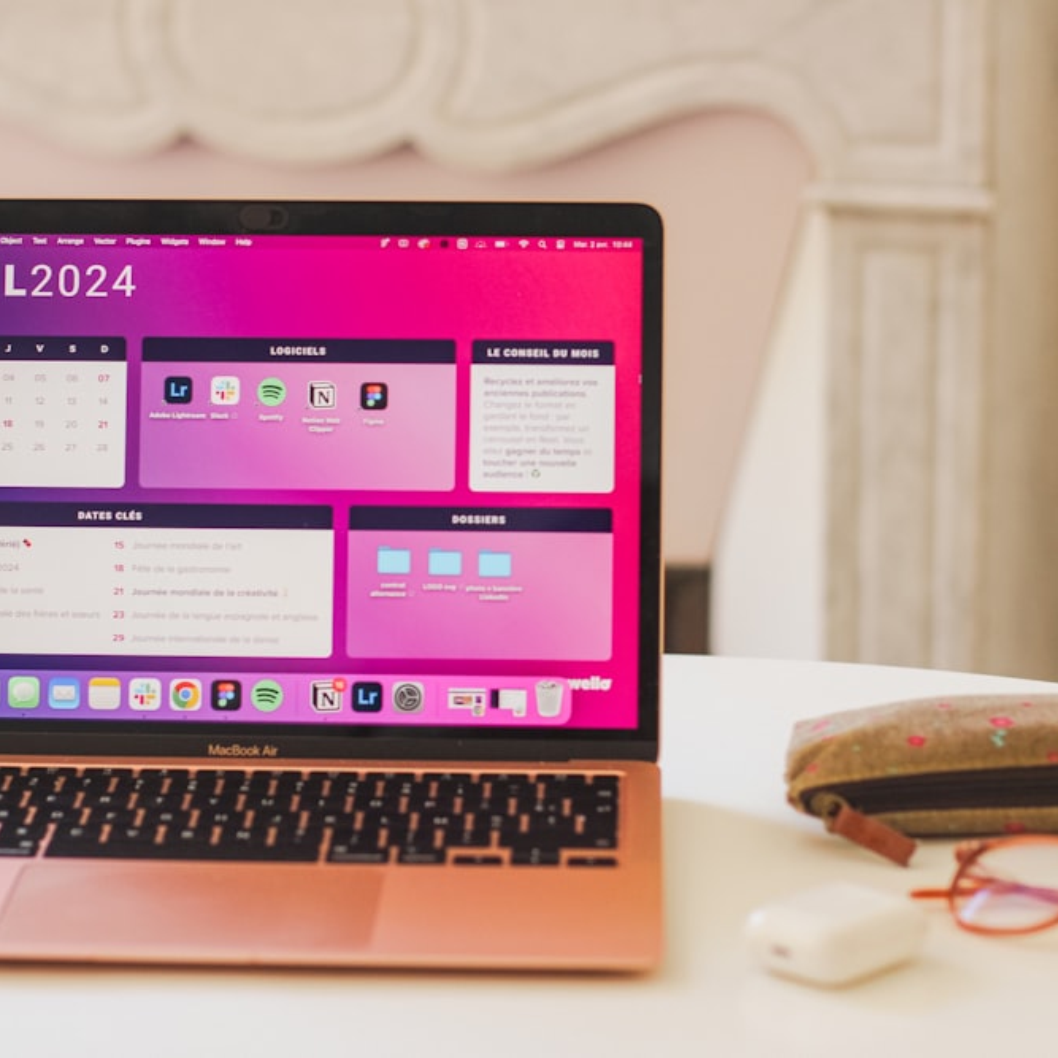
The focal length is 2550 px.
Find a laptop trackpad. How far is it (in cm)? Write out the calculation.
Position in the image: (191, 908)
Endpoints: (3, 908), (375, 911)
Apparent span = sqrt((375 - 3)^2 + (911 - 908)^2) = 372 px
Actual span: about 11.9 cm
Distance = focal length * actual span / apparent span = 2550 * 11.9 / 372 = 81.6 cm
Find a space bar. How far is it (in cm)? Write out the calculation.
Position in the image: (178, 851)
Endpoints: (48, 847), (318, 854)
Apparent span = sqrt((318 - 48)^2 + (854 - 847)^2) = 270 px
Actual span: about 9.1 cm
Distance = focal length * actual span / apparent span = 2550 * 9.1 / 270 = 85.9 cm
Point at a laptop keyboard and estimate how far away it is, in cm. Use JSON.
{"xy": [226, 816], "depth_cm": 88.2}
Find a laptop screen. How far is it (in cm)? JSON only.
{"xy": [251, 473], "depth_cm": 96.1}
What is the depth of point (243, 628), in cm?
95.5
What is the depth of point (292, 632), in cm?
95.4
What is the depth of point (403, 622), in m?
0.953
